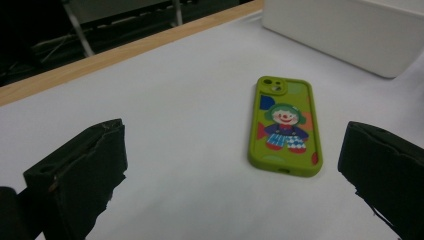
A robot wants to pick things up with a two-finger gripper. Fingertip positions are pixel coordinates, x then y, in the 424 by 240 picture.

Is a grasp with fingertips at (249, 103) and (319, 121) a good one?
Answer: Yes

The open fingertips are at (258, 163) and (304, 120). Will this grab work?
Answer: No

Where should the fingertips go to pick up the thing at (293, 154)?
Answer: [[246, 115], [320, 125]]

